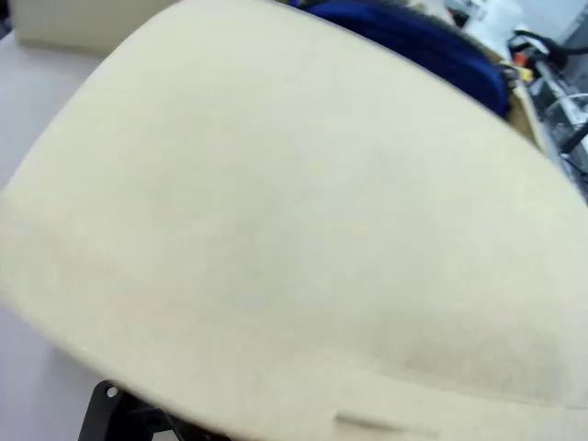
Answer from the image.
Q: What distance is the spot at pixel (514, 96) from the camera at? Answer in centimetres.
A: 23.7 cm
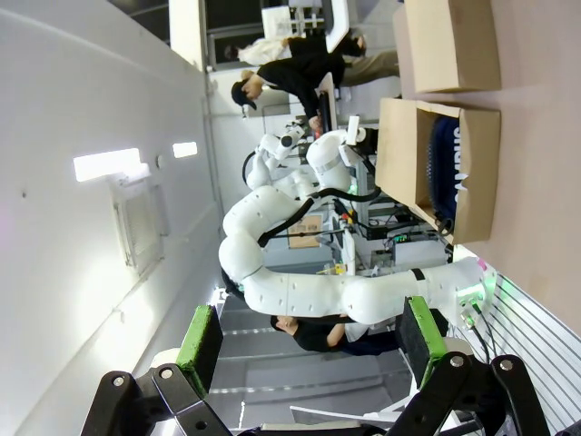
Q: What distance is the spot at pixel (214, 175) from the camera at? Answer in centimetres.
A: 577.1 cm
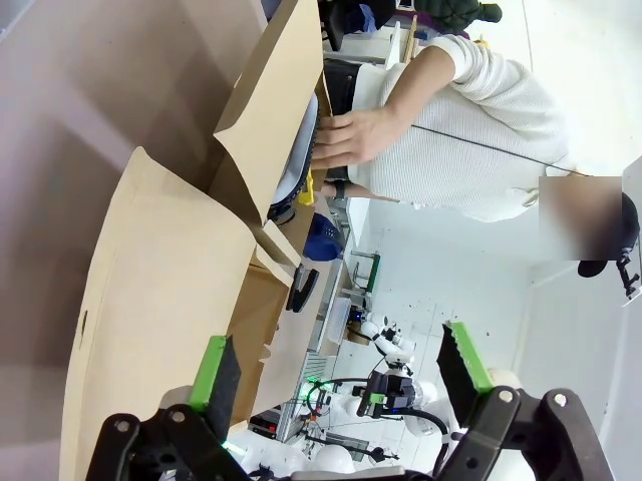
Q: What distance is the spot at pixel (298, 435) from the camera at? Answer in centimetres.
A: 224.3 cm
